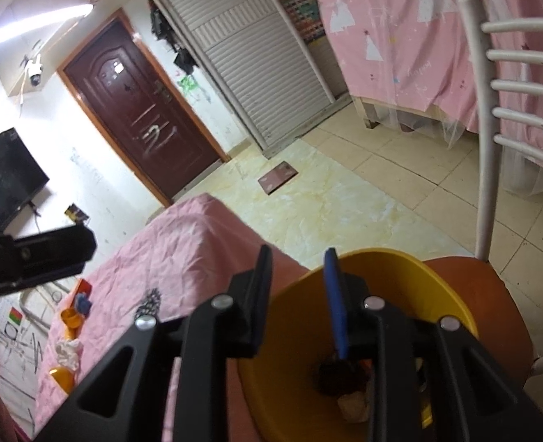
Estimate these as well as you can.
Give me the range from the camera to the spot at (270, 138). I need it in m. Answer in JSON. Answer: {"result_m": 2.033}
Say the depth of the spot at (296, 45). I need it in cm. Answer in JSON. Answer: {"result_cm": 165.7}
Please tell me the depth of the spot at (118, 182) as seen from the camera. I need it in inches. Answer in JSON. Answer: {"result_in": 93.4}
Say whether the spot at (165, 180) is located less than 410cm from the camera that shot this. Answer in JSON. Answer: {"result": true}
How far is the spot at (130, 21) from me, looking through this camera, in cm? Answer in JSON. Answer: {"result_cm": 155.8}
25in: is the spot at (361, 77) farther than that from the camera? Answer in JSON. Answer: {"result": true}
